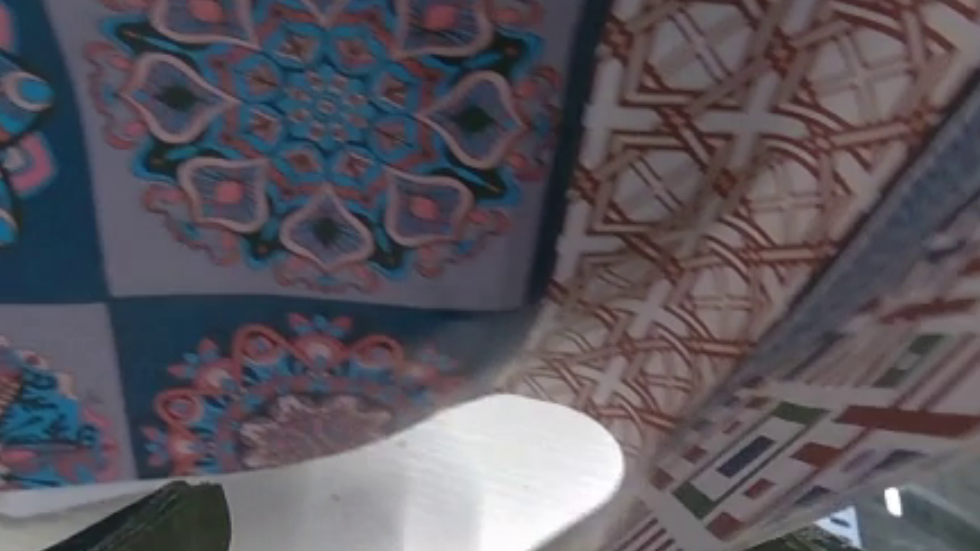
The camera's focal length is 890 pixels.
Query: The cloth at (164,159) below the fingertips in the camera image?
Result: Nope.
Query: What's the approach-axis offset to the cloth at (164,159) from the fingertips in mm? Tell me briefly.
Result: 111 mm in the pointing direction.
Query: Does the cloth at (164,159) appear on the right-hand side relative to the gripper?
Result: nope
